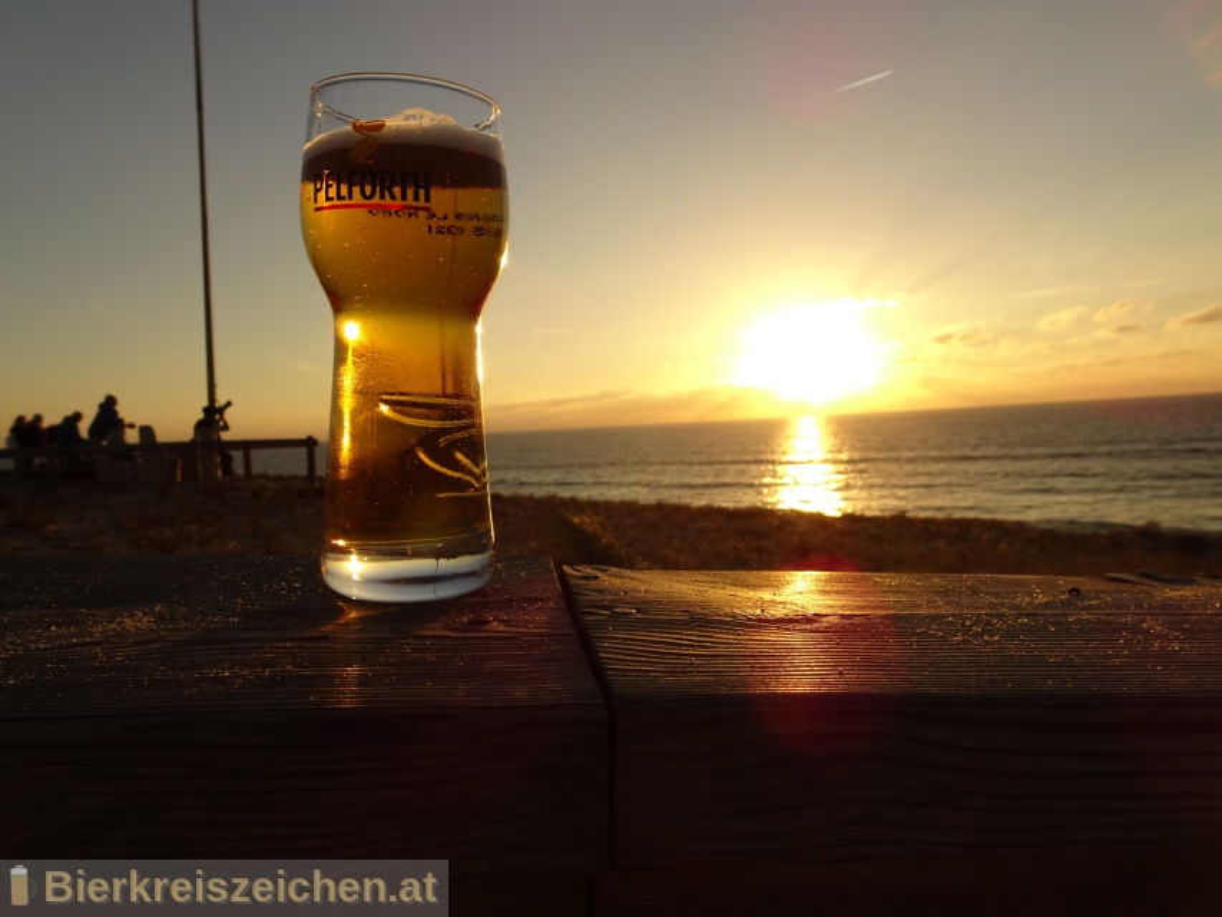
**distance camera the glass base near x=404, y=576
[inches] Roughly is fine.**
12 in or so.

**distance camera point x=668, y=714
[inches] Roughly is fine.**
8 in or so.

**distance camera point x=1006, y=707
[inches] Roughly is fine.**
8 in or so.

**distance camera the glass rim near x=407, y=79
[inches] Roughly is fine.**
13 in or so.

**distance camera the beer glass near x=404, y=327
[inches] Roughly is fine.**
13 in or so.

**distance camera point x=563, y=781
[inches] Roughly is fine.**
8 in or so.

